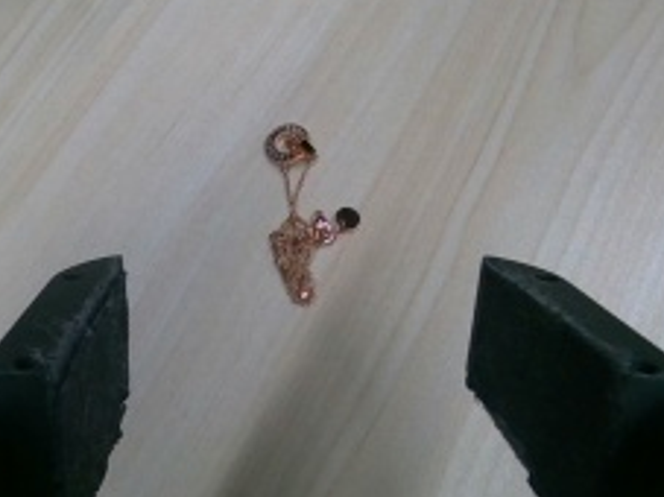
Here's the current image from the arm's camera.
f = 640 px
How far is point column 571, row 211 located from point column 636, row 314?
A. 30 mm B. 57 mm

A

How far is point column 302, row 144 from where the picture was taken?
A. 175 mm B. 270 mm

A

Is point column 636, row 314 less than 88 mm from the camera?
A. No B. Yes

A

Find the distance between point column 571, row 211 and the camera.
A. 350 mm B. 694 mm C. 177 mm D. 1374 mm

C

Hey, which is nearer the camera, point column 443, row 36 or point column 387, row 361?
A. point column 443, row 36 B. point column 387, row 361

B

